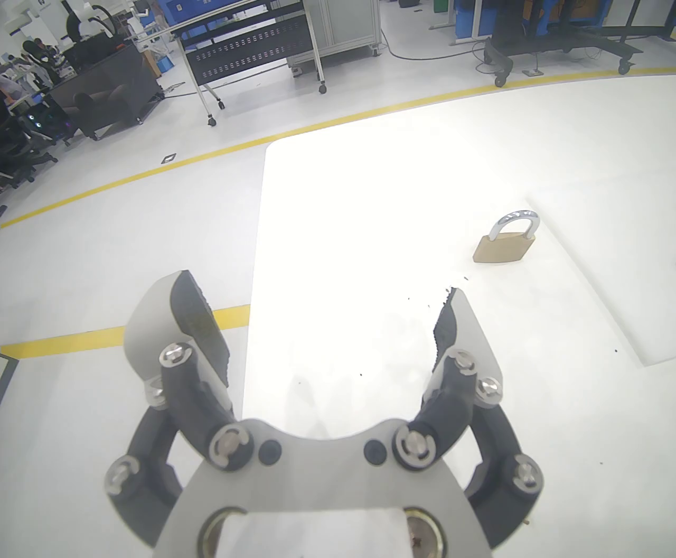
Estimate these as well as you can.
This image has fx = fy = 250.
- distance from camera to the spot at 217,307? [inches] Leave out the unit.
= 44.6
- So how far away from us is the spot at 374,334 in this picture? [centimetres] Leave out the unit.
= 23.3
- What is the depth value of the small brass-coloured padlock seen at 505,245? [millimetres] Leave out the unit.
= 236
